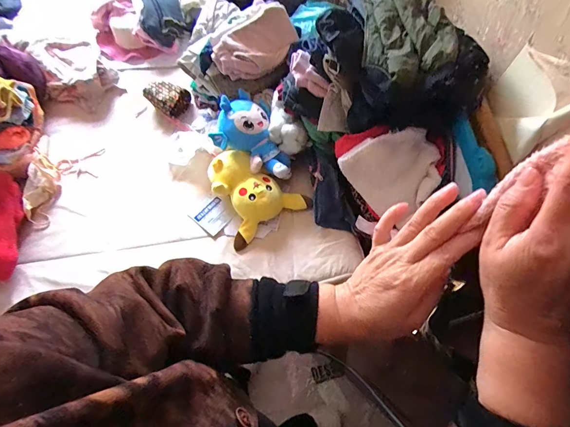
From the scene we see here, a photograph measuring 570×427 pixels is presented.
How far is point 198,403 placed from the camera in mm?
240

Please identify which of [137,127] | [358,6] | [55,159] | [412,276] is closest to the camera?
[412,276]

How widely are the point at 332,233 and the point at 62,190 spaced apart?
2.731ft

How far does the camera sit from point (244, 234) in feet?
3.298

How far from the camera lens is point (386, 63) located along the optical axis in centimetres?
77.3

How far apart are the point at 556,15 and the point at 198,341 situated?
87.3cm

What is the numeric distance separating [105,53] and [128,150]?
0.435 meters

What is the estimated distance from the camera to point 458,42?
2.544 feet

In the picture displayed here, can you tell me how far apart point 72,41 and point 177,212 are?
0.768 metres

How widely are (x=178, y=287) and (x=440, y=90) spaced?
76.4 centimetres

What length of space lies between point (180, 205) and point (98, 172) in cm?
29.9

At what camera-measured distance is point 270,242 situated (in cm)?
101.4

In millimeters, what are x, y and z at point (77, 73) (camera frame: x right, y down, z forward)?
(-737, -498, 1223)

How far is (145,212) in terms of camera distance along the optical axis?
111.7 cm

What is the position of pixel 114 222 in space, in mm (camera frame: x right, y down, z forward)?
(-555, 31, 1121)

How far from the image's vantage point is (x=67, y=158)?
1.096 m

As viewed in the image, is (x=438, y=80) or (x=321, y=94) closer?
(x=438, y=80)

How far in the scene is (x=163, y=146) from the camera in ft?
3.783

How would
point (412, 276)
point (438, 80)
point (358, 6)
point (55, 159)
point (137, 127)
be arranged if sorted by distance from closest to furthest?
point (412, 276) → point (438, 80) → point (358, 6) → point (55, 159) → point (137, 127)

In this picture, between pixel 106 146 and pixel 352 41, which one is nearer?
pixel 352 41

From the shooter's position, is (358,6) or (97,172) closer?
(358,6)

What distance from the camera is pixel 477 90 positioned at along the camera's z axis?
802 millimetres

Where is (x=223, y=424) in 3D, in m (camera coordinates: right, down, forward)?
(-0.044, 0.150, 0.244)
